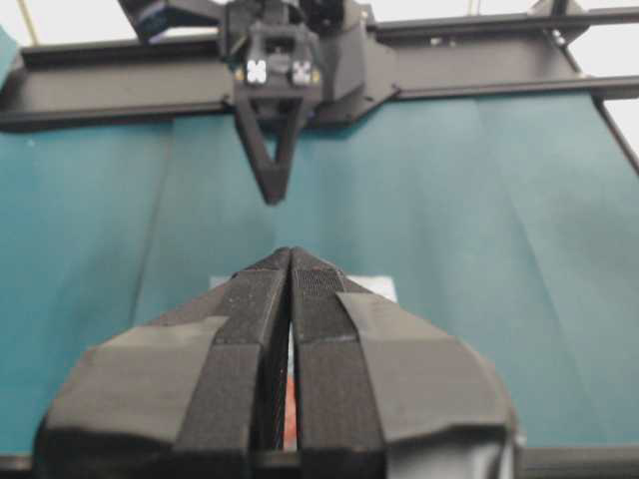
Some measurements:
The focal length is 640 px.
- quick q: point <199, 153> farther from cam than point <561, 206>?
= yes
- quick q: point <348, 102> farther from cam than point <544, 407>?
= yes
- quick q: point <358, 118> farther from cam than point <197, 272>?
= yes
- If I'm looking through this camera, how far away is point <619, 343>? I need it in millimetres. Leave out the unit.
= 441
